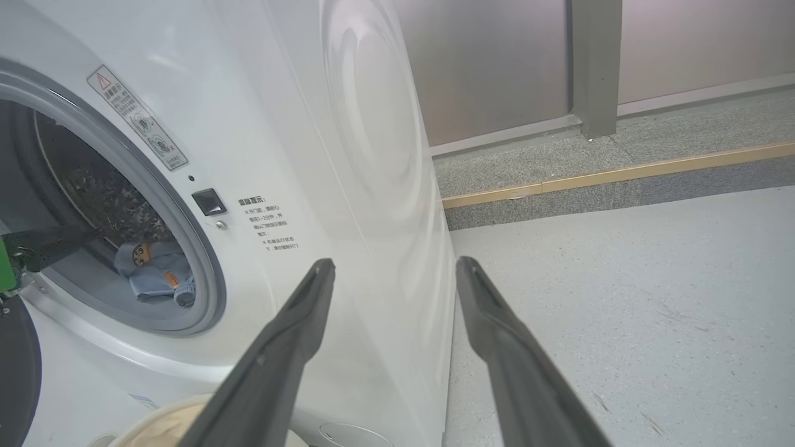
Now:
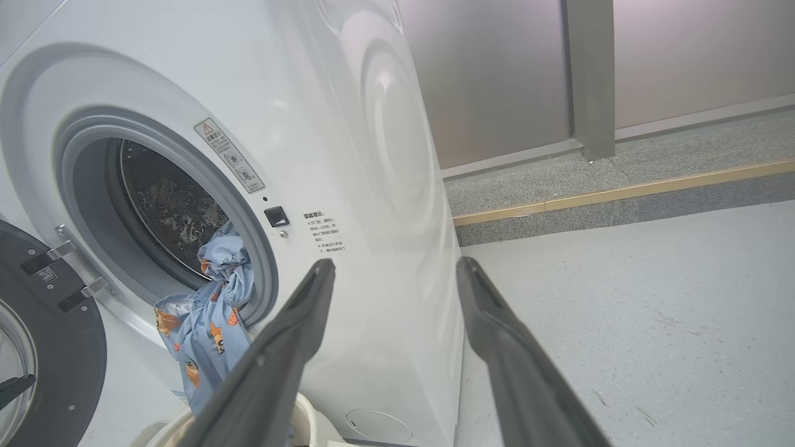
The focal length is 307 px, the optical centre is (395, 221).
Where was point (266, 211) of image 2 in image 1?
[194, 195]
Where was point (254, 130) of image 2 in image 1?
[155, 79]
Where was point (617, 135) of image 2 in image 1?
[619, 111]
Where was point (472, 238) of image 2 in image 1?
[462, 221]
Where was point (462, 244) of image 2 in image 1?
[451, 228]
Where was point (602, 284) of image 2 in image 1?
[602, 272]
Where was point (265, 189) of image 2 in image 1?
[189, 164]
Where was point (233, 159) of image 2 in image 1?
[143, 123]
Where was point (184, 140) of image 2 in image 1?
[78, 99]
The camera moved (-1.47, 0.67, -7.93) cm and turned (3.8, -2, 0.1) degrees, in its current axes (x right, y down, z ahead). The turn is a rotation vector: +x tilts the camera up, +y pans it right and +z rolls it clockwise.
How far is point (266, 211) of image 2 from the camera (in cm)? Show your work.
Same point in image 1: (194, 195)
Lens distortion: small
Corrected for the turn = (194, 195) rotated by (-3.8, 2, -0.1) degrees = (210, 216)
Disparity in x = 210 - 266 = -56 px
Pixels from centre = 210 - 395 = -185 px
Depth = (focal length · move right - pixels from centre · move ahead) / disparity = (307 · (-1.47) - (-185) · (-7.93)) / (-56) = (-451.29 - 1467.05) / (-56) = -1918.34 / (-56) = 34.3 cm
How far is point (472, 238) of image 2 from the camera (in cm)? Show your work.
Same point in image 1: (462, 221)
Lens distortion: small
Corrected for the turn = (462, 221) rotated by (-3.8, 2, -0.1) degrees = (473, 241)
Disparity in y = 241 - 238 = 3 px, too small to triangulate
Depth ≈ 100.4 cm
